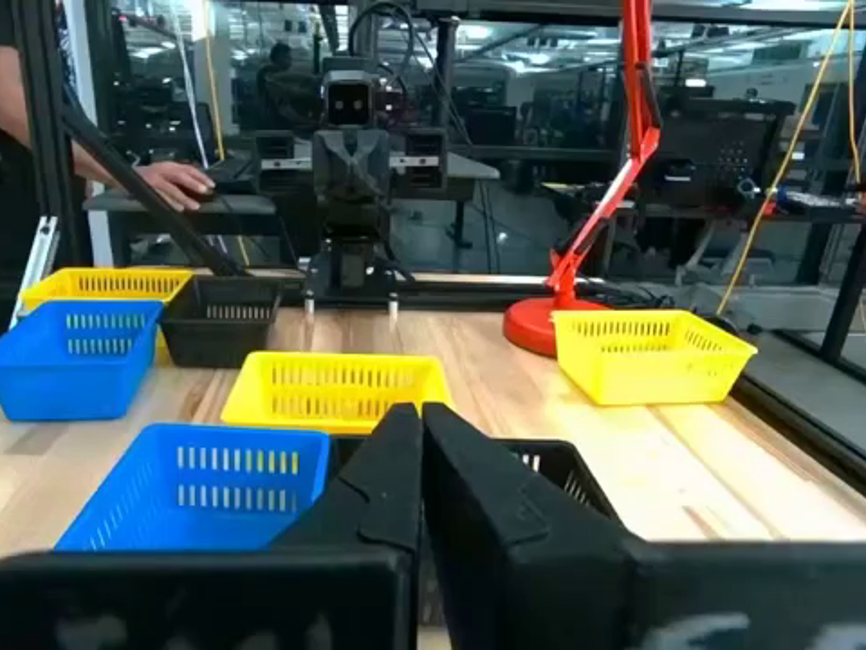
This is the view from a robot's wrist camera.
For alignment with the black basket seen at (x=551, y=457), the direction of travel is right.
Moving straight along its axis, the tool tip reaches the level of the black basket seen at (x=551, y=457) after 210 mm.
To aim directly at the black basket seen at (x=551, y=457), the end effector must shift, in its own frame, down.
